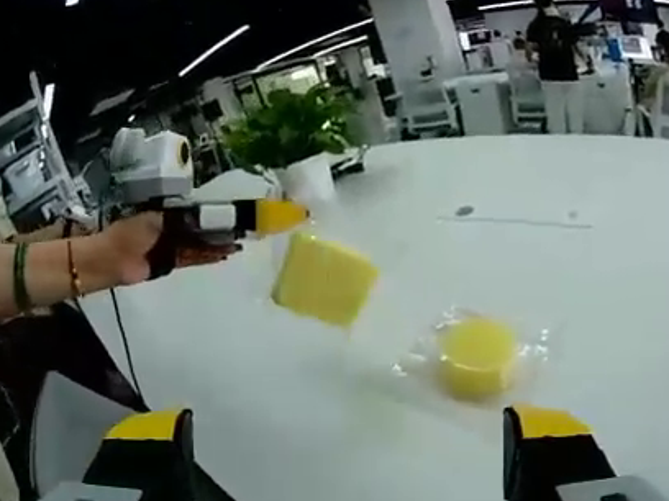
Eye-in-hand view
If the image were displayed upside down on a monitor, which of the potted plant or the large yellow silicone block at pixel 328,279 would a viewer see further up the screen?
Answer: the large yellow silicone block
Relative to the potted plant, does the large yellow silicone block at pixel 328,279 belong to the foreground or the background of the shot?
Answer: the foreground
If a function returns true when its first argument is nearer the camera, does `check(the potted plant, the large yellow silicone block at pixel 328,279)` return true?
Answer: no
